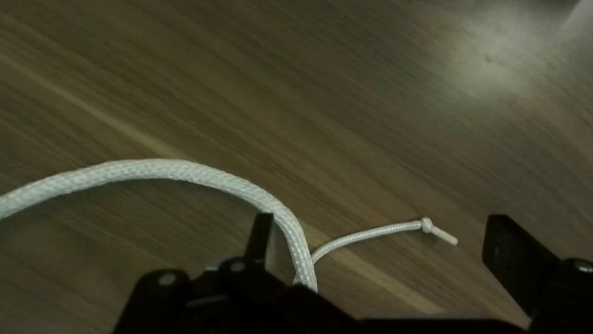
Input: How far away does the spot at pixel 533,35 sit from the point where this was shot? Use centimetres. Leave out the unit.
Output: 28.2
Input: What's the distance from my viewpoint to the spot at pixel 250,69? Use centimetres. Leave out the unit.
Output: 26.4
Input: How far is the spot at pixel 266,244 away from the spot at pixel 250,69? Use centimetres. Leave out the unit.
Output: 16.6
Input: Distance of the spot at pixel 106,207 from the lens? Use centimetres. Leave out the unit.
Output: 27.1
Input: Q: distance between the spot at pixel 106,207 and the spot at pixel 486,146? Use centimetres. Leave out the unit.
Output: 27.7
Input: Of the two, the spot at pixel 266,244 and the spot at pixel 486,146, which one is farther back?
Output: spot at pixel 486,146
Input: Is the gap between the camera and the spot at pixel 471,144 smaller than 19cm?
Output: No.
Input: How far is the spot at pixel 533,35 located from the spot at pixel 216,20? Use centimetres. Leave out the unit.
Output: 22.4
